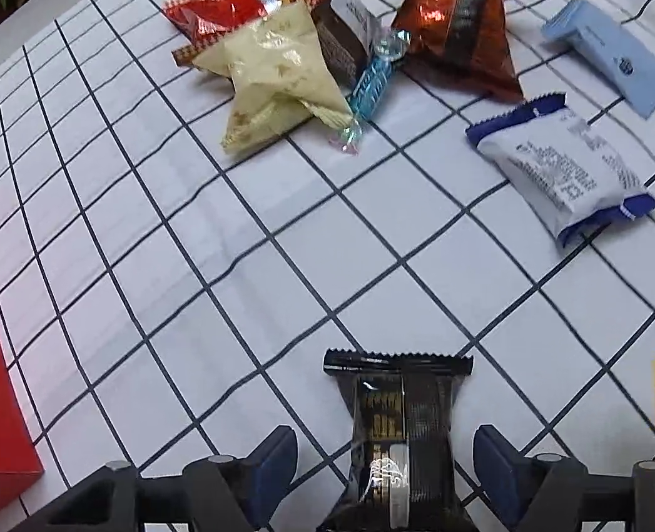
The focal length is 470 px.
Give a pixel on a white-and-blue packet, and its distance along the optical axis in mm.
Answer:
(560, 167), 191 mm

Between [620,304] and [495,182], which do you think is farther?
[495,182]

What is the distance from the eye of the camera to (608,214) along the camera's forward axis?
186 mm

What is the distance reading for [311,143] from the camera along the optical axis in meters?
0.23

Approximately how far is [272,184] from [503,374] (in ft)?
0.45

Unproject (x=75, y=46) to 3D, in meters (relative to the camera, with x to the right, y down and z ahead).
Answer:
(-0.210, -0.184, 0.315)

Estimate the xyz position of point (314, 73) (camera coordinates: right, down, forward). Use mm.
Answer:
(-8, -92, 211)

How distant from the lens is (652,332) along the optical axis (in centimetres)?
17.1

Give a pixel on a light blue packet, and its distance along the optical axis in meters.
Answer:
[610, 51], 0.220 meters

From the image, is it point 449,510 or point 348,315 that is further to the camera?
point 348,315

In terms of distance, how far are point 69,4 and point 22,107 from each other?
14.3 cm

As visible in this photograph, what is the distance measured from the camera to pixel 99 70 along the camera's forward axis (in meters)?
0.29

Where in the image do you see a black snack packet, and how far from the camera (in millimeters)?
(400, 451), 144 millimeters

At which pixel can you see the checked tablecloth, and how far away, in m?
(279,257), 0.209 m

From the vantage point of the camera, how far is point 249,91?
0.681 feet

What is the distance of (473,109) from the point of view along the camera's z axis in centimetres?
22.9

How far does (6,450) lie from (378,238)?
20.3cm

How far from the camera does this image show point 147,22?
0.31 m

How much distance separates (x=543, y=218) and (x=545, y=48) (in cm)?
12.8

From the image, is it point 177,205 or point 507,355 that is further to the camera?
point 177,205

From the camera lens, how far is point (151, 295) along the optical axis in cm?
21.2

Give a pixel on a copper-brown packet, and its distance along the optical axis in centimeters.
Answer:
[460,20], 20.4 centimeters
